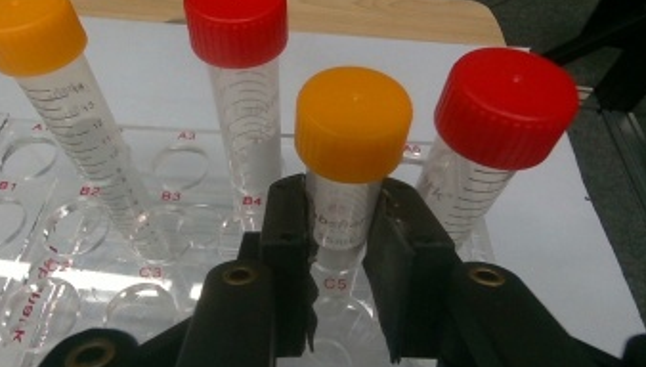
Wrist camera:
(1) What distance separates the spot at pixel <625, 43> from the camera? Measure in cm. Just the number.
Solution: 108.9
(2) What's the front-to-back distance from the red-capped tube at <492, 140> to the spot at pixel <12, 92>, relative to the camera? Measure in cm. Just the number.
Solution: 16.2
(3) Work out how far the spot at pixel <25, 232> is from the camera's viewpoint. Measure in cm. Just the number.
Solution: 11.0
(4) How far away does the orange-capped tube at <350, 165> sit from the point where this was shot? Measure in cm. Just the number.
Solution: 6.1
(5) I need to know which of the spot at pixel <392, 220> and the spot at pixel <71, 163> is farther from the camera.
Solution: spot at pixel <71, 163>
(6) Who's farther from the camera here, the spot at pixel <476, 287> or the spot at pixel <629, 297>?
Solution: spot at pixel <629, 297>
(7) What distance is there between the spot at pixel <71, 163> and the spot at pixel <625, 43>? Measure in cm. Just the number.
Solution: 132.5
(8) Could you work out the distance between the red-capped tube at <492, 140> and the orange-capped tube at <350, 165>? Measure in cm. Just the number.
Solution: 2.7
